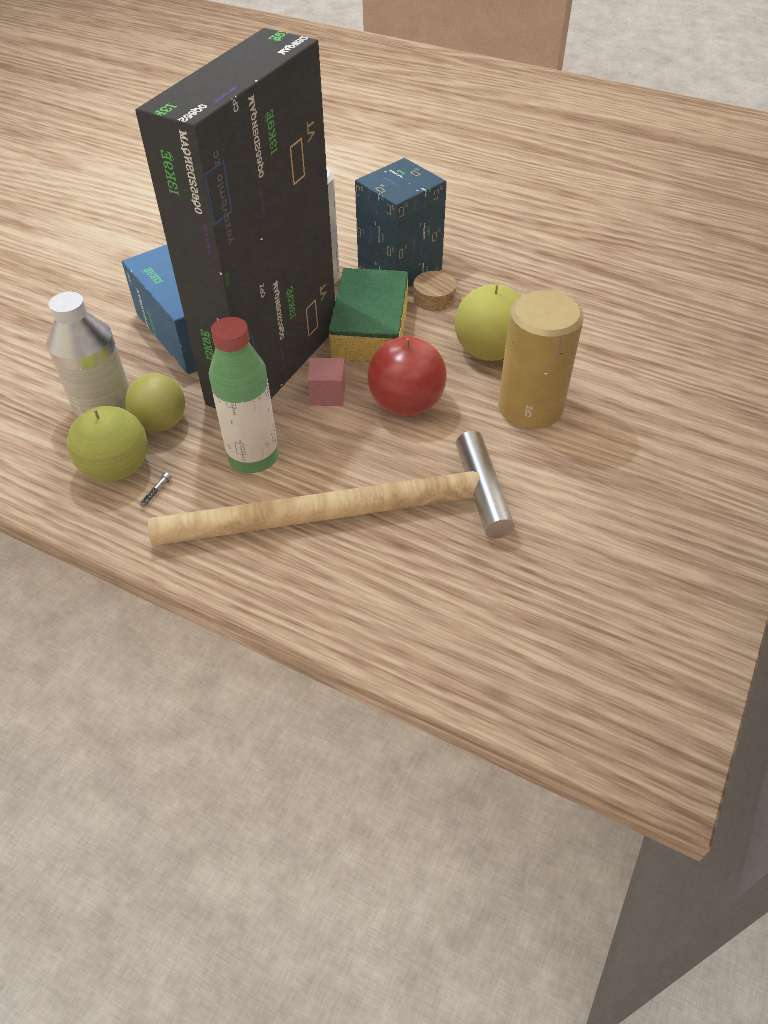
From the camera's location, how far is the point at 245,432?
2.451 ft

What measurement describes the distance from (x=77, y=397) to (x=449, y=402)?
0.36m

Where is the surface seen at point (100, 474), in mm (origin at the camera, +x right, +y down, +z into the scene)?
(-257, -34, 750)

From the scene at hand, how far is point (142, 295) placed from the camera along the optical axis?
0.88 m

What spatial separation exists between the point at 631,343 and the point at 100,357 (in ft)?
1.81

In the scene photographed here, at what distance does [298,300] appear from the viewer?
0.83 meters

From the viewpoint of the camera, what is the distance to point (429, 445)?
811mm

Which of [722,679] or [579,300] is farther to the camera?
[579,300]

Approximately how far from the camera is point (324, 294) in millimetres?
872

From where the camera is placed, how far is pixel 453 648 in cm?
66.7

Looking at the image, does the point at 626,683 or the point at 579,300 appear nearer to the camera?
the point at 626,683

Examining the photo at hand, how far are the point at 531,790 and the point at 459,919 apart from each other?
0.21 metres

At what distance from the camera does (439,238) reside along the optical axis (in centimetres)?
95.9

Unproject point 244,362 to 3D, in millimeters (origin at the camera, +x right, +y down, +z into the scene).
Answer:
(-118, -126, 699)

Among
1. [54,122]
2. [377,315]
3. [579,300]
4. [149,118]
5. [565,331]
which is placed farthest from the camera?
[54,122]

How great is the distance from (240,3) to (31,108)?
2.34 metres

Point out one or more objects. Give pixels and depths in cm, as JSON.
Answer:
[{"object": "hammer", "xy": [354, 502], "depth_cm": 73.6}, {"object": "box", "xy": [400, 219], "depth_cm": 89.6}]

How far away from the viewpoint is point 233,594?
701 mm
